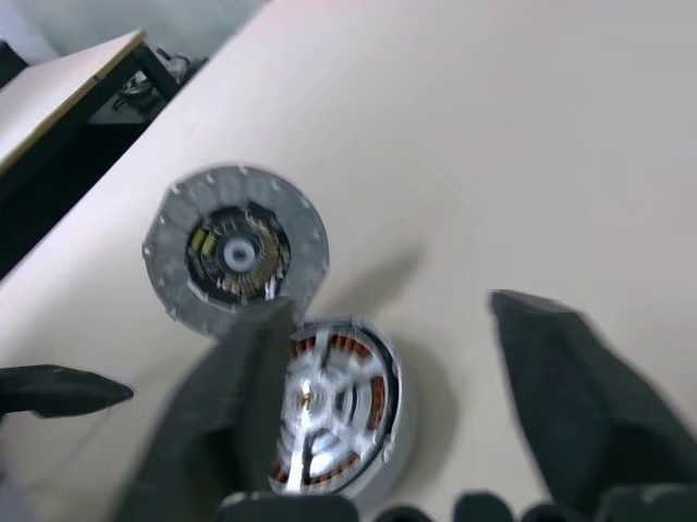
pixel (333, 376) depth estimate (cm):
21
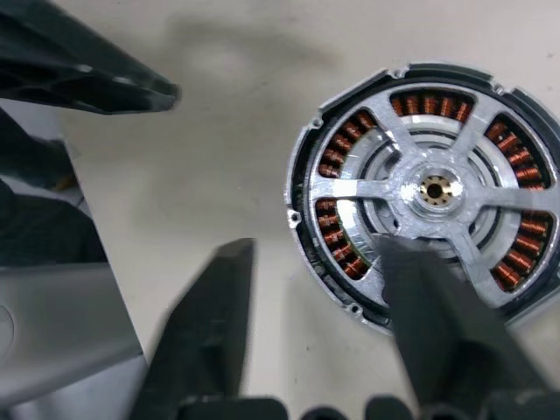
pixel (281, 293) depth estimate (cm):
14
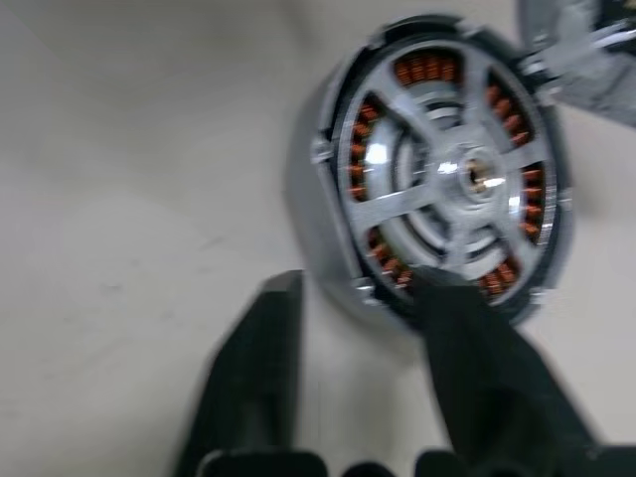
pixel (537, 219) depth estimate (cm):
13
